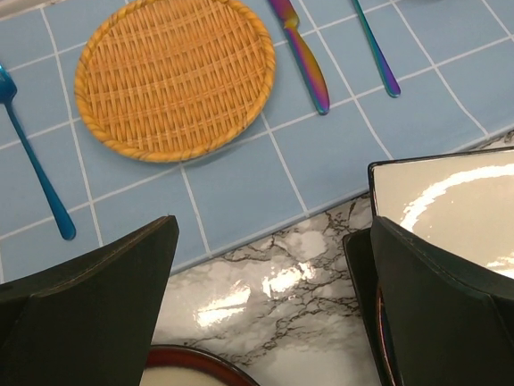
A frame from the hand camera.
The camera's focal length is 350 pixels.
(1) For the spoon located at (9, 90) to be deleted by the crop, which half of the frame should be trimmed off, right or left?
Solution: Left.
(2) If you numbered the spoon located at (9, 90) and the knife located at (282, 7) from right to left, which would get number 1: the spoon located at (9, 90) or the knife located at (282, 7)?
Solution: The knife.
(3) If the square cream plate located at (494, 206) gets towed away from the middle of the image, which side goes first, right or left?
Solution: Right.
